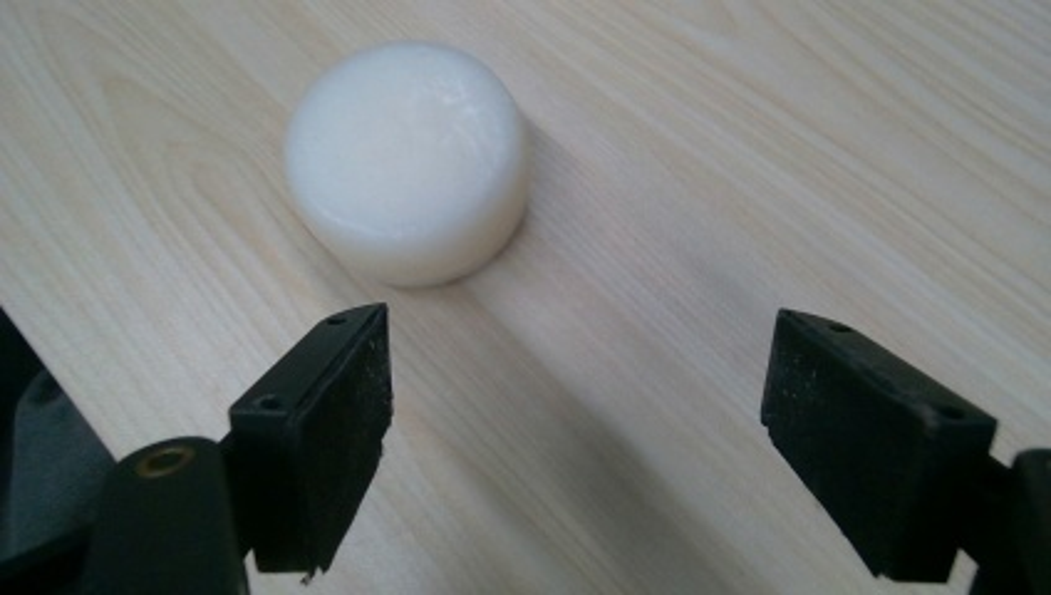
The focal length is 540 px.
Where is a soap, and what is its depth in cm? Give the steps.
Pixel: (405, 157)
Opposite edges: (324, 74), (499, 250)
Span in pixels = √((499 − 324)² + (250 − 74)²) = 248 px
Physical span ≈ 6.7 cm
Depth = focal length × physical span / span in pixels = 540 × 6.7 / 248 = 14.6 cm
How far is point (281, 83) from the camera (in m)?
0.186
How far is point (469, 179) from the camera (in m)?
0.136
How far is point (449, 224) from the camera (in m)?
0.135
